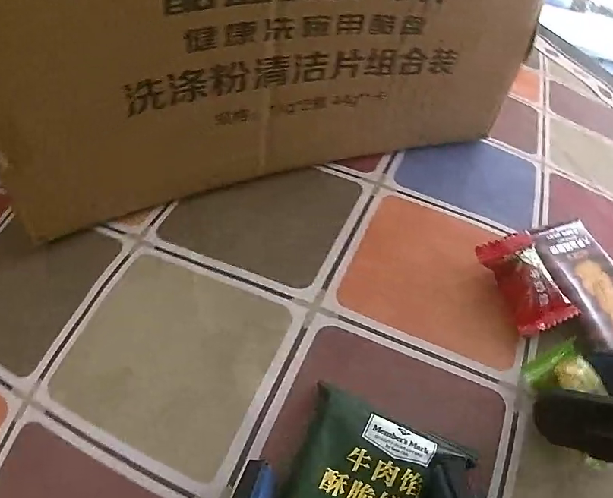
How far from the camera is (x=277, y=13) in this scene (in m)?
0.144

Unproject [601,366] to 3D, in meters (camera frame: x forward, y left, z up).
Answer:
(0.135, -0.102, -0.036)

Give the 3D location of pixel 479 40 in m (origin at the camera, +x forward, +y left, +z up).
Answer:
(0.181, -0.071, 0.095)

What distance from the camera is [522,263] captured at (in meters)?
0.157

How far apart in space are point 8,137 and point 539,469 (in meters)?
0.205

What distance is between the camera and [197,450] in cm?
12.3

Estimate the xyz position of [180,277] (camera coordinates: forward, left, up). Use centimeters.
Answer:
(16.6, 4.6, -0.9)

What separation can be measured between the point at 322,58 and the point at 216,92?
4.0 centimetres

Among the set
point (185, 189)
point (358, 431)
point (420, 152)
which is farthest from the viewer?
point (420, 152)

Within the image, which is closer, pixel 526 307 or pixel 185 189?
pixel 526 307

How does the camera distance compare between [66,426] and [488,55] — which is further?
[488,55]

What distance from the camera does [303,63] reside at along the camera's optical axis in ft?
0.536

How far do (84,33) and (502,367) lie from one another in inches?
6.88

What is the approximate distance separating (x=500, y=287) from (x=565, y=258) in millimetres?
36

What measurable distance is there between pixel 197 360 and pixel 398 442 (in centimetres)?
6.8

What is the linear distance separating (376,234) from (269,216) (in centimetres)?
4.3

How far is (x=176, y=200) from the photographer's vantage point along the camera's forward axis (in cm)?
19.3

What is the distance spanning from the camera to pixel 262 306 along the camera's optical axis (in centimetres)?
15.9

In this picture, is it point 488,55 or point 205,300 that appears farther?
point 488,55

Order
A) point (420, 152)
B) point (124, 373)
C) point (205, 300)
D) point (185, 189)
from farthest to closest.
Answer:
1. point (420, 152)
2. point (185, 189)
3. point (205, 300)
4. point (124, 373)

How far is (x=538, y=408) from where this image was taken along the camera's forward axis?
122 mm

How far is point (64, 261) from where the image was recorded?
170 mm

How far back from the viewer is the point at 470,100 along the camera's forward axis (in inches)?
8.24
